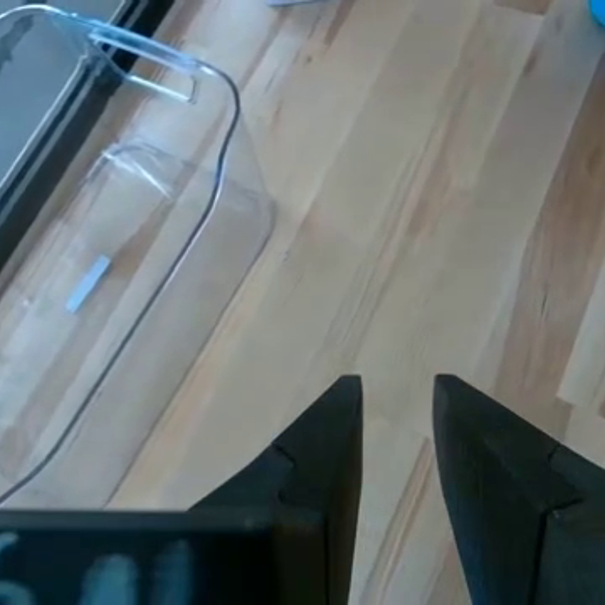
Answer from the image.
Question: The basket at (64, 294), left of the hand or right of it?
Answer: For the basket at (64, 294), it's left.

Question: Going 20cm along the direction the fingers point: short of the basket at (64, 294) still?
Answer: yes

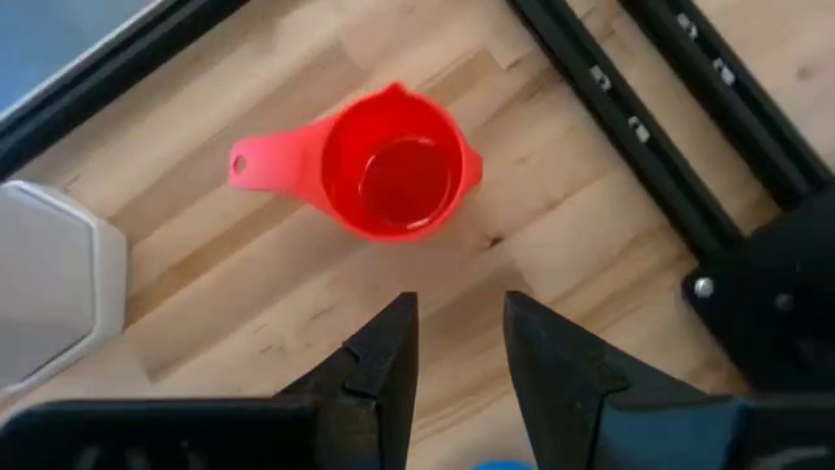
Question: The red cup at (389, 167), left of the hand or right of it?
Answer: For the red cup at (389, 167), it's left.

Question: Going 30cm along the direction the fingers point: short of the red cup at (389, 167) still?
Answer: no

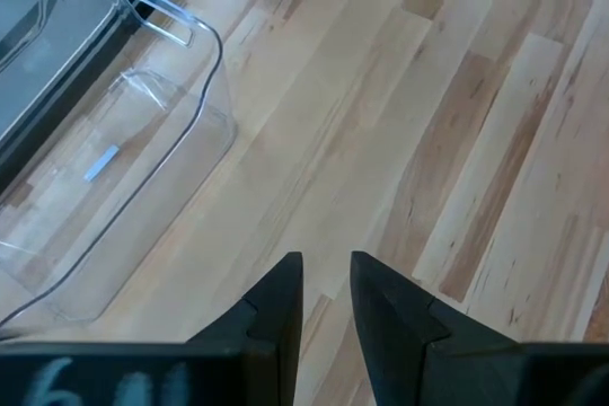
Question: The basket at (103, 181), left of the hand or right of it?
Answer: For the basket at (103, 181), it's left.

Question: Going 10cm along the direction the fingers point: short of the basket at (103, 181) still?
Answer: yes

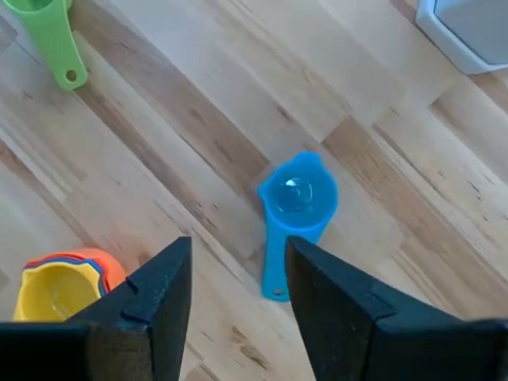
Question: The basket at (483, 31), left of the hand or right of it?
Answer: For the basket at (483, 31), it's right.

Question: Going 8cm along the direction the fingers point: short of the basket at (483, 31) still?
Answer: yes

